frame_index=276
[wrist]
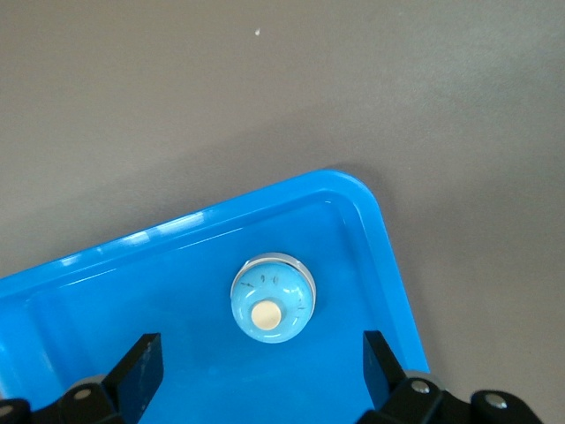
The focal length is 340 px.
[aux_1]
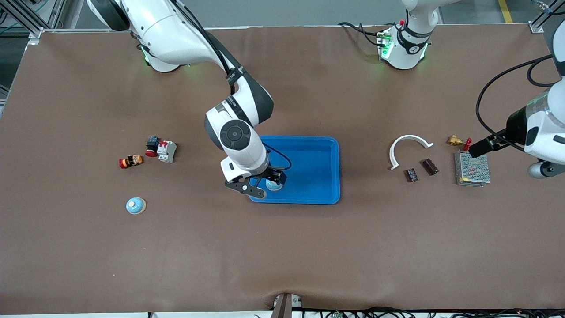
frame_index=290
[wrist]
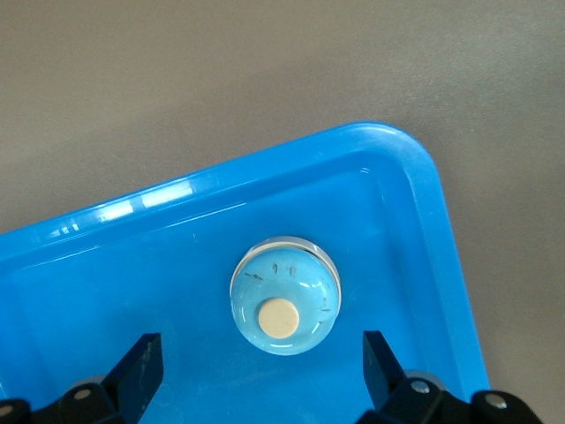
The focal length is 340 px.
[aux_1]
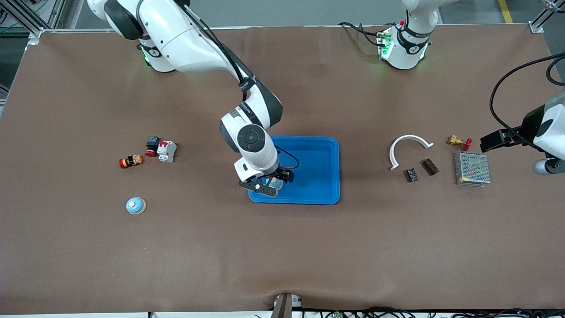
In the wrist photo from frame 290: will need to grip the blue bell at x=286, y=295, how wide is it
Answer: 6 cm
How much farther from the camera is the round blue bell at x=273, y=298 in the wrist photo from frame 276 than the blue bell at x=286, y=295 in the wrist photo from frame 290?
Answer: 6 cm
